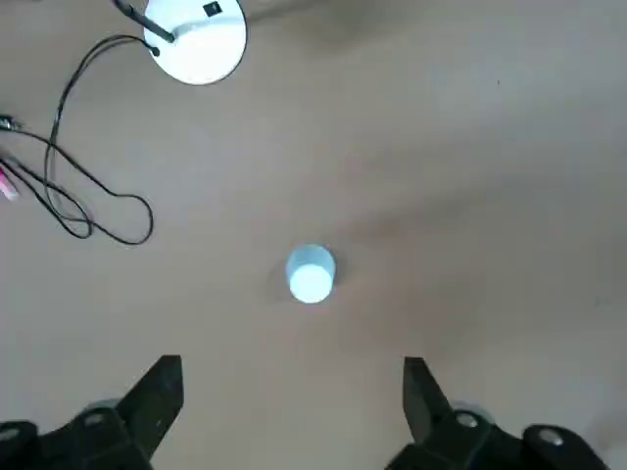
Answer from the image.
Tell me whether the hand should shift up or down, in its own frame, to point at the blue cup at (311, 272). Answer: Down.
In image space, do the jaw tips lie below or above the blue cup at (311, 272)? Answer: Below.
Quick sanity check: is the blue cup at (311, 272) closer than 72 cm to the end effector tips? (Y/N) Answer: Y.
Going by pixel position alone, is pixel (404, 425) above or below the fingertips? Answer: Below.
